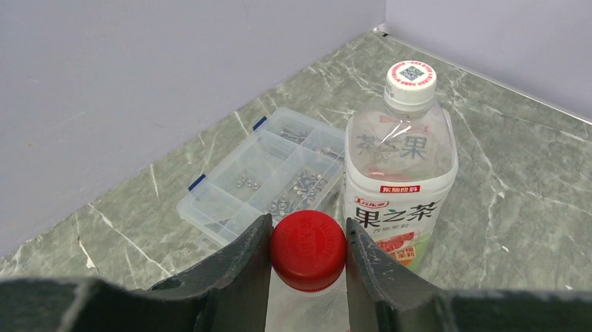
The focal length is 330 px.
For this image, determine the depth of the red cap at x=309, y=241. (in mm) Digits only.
130
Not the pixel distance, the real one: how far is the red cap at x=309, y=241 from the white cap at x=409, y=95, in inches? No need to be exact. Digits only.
4
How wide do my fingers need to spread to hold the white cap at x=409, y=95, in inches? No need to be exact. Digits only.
1
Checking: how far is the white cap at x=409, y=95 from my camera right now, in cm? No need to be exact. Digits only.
19
